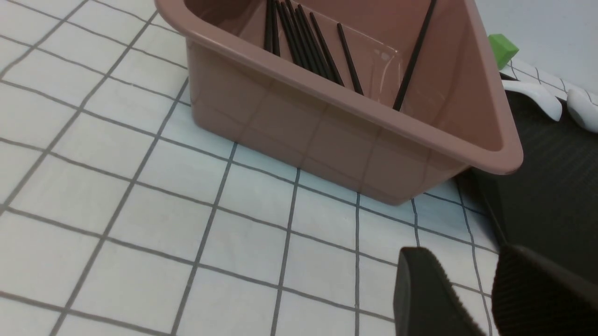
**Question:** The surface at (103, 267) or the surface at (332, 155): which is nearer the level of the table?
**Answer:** the surface at (103, 267)

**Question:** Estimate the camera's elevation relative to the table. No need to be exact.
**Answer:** 20 cm

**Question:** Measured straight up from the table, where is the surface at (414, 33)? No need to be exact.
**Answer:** 3 cm

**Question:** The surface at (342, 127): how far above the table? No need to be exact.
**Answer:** 6 cm

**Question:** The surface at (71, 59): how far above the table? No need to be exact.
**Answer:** 0 cm

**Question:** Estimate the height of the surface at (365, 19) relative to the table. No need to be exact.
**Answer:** 2 cm

